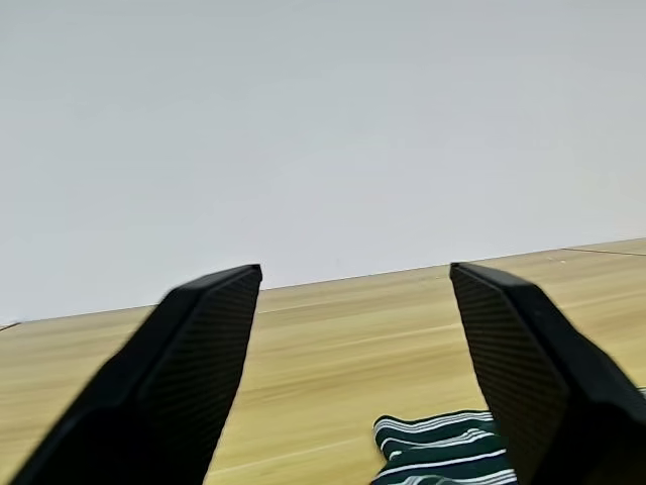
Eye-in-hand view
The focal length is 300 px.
### What distance separates point (121,99) from the camera?
526 millimeters

### Does point (350,323) appear deeper in the image than point (351,385)? Yes or no?
Yes

### Figure out whether point (255,211) or point (603,220) is nearer the camera.
Point (255,211)

### Point (240,471) is how far from the camera?
233 millimeters

### Point (351,385) is how far from point (121,99)?
595 millimeters

### What's the distance to point (206,268) from the camera position?
604 millimeters

